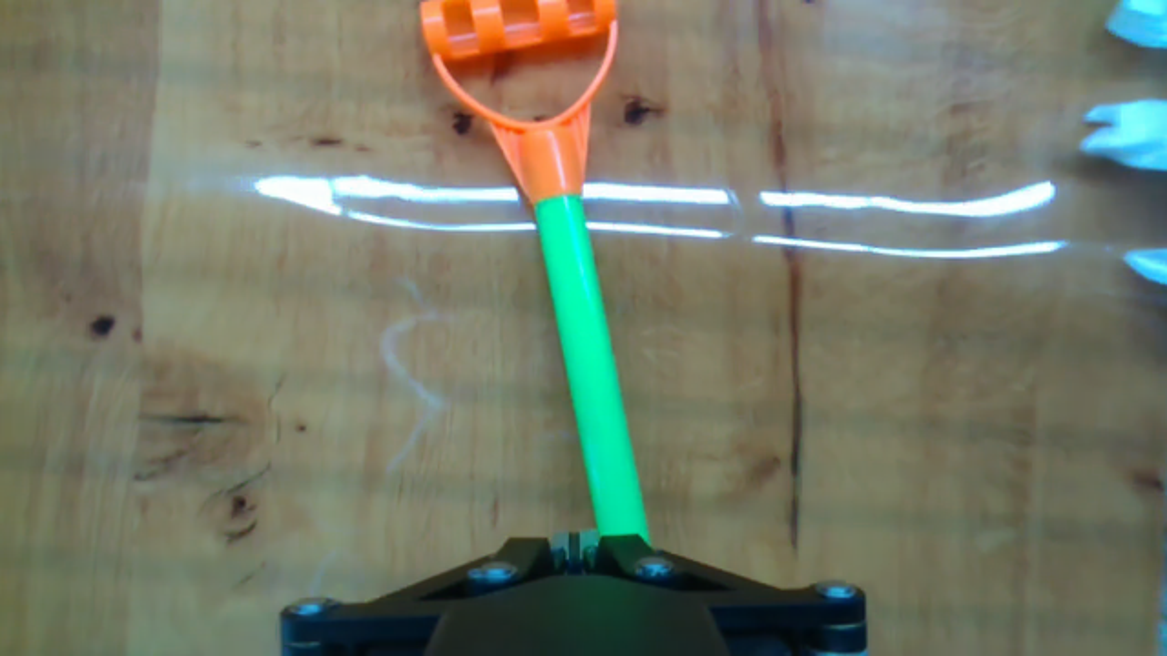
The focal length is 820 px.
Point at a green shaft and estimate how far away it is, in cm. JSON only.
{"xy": [609, 461], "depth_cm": 31.8}
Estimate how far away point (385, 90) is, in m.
0.34
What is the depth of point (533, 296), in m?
0.34
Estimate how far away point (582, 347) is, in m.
0.32
